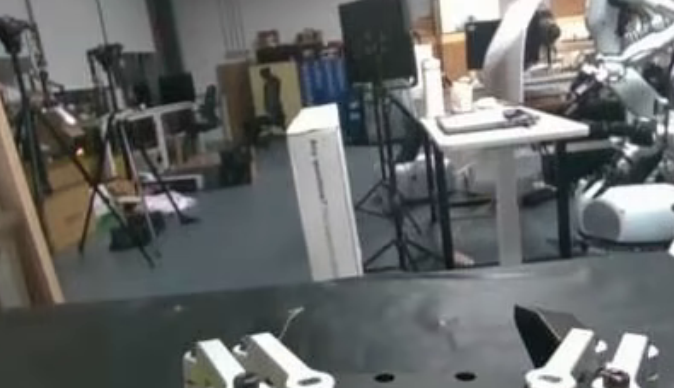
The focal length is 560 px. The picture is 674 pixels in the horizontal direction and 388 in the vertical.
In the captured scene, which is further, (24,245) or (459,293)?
(24,245)

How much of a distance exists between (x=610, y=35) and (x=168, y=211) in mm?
3419

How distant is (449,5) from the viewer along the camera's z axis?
7.312 metres

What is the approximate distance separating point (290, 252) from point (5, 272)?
79.84 inches

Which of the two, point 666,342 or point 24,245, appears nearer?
point 666,342

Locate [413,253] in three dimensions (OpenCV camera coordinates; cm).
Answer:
(39.2, 30.0, 281.2)

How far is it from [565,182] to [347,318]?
1.887 metres

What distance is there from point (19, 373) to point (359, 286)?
0.321 meters

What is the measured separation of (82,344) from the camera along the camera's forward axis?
0.565 meters

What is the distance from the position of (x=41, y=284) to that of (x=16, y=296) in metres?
0.138

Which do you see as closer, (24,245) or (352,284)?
(352,284)

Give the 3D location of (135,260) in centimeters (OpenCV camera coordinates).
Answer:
(-122.4, 40.8, 356.4)

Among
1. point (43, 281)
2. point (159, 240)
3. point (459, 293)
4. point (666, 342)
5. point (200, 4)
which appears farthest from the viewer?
point (200, 4)

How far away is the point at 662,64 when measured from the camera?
8.701 feet

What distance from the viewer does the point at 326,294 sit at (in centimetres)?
59.0

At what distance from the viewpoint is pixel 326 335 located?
0.504 m

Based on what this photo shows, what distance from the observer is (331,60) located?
710.0cm

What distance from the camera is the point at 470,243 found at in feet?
9.618

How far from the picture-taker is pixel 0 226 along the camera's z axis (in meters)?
1.285

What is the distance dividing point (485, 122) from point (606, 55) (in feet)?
4.788

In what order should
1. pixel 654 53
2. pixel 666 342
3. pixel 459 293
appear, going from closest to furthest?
1. pixel 666 342
2. pixel 459 293
3. pixel 654 53

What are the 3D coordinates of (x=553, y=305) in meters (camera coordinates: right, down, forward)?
(0.195, 0.099, 0.489)

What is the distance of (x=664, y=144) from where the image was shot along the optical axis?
1395mm
